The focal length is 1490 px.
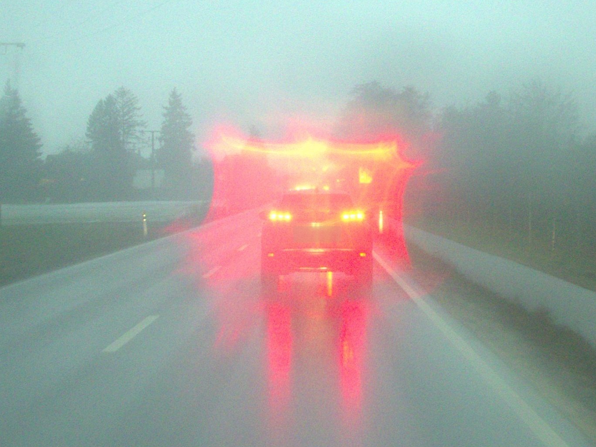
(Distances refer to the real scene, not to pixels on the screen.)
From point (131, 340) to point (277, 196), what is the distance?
7328 mm

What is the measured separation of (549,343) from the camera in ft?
54.7

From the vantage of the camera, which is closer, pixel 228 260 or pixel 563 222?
pixel 228 260

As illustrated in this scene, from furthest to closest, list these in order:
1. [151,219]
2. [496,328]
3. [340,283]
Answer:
1. [151,219]
2. [340,283]
3. [496,328]

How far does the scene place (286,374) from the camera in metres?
22.2

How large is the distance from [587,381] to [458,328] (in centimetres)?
307

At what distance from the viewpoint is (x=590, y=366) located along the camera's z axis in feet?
47.1

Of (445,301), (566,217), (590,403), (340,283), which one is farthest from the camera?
(566,217)

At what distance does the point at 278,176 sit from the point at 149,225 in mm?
31913

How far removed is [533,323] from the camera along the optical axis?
18.3 m

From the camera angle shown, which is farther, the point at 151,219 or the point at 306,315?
the point at 151,219

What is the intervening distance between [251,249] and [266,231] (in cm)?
36

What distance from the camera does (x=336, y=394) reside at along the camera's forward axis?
2217cm

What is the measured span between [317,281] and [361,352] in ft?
4.07

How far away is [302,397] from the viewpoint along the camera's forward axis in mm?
22173

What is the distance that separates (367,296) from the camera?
22.3 meters

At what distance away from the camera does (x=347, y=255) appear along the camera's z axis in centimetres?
2218

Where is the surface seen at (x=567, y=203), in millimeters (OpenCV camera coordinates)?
(8468, -630, 46768)

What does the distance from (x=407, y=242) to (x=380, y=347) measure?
1.62m

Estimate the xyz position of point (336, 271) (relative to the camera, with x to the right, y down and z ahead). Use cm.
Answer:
(58, 71, 2232)

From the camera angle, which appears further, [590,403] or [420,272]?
[420,272]

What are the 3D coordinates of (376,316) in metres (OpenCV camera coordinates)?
(1.18, 1.39, 22.41)

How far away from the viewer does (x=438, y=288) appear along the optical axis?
24.2 metres
